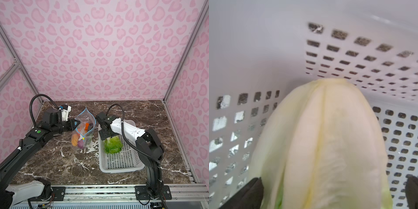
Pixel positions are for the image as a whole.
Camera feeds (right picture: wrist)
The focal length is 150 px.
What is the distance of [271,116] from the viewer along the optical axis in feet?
0.352

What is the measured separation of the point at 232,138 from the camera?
0.387 ft

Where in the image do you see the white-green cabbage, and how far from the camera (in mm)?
(324, 140), 85 mm

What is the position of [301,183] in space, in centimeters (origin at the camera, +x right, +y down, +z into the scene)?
(-0.5, 3.8, 8.0)

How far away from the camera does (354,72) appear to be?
0.105 metres

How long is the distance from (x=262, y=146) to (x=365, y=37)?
0.086 metres

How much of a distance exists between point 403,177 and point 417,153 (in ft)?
0.106

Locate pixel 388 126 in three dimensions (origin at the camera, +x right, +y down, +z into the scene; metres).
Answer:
(0.085, 0.023, 0.158)

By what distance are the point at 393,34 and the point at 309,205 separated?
8.6cm

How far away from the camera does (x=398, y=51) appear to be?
65 mm

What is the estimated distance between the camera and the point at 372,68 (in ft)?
0.300

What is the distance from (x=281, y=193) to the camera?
8.4cm

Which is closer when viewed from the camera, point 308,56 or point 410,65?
point 410,65

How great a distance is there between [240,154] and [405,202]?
19.8 centimetres

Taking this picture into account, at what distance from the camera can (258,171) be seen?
9.8 centimetres

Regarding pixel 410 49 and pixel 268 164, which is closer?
pixel 410 49

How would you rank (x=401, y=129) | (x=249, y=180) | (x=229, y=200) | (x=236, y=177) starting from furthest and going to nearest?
(x=401, y=129) → (x=236, y=177) → (x=249, y=180) → (x=229, y=200)

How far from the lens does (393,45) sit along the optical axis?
0.062 m
